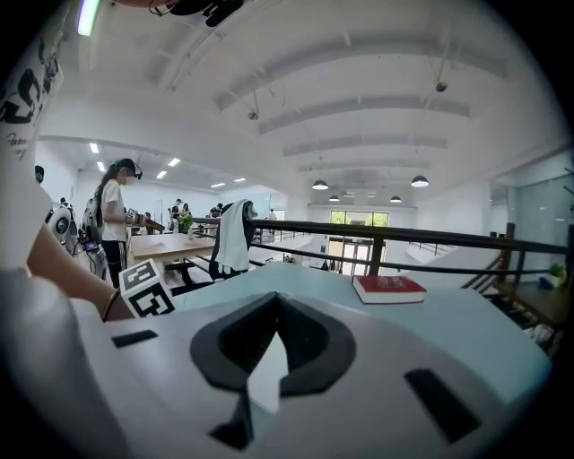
Is the point at (348, 292) farther from the camera than the point at (379, 218), or is it the other way around? Answer in a sentence.
Of the pair the point at (348, 292) and the point at (379, 218), the one farther out is the point at (379, 218).

Point to the red book. Don't guess: give "not visible" if it isn't shown.
(388, 287)

If you measured straight from the point at (369, 167) to the point at (377, 230) with a ruler, what would you get? Answer in a sentence.
The direct distance between the point at (369, 167) and the point at (377, 230) works out to 5.10 m.

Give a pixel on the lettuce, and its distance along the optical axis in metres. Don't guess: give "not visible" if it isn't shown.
not visible

